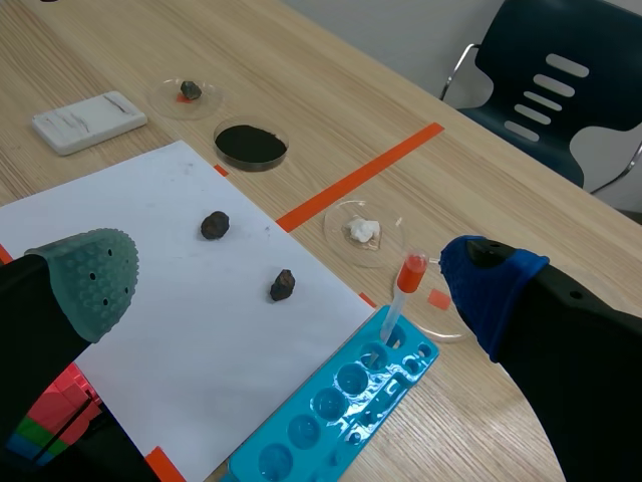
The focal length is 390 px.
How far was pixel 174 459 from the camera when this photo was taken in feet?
0.869

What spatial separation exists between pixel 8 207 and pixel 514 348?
1.423ft

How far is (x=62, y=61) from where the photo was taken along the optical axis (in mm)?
506

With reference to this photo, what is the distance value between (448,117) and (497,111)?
68.4 cm

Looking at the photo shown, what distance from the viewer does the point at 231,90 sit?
1.768 ft

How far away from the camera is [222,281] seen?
1.167ft

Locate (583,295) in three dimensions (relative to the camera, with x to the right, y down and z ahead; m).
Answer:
(0.051, 0.011, 0.077)

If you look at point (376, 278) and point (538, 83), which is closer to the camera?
point (376, 278)

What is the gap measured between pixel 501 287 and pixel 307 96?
1.724 feet

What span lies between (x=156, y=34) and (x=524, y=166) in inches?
22.97

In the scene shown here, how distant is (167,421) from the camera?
0.278 meters

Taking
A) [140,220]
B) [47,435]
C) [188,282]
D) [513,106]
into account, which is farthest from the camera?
[513,106]

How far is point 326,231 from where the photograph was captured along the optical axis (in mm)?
417

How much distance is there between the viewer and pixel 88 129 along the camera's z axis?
42.3 centimetres

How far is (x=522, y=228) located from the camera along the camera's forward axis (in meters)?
0.482

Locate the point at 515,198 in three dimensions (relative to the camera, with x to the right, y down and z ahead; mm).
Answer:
(248, -54, 517)

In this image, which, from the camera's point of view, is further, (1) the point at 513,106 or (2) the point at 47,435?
(1) the point at 513,106

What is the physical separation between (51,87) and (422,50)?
1020 mm

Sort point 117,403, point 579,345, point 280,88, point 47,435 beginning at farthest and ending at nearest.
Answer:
1. point 280,88
2. point 117,403
3. point 47,435
4. point 579,345

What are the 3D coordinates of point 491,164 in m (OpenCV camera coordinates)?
(0.232, -0.106, 0.554)

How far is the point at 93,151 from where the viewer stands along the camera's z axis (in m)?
0.421

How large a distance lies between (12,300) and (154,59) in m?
0.574

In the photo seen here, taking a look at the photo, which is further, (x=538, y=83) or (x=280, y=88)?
(x=538, y=83)
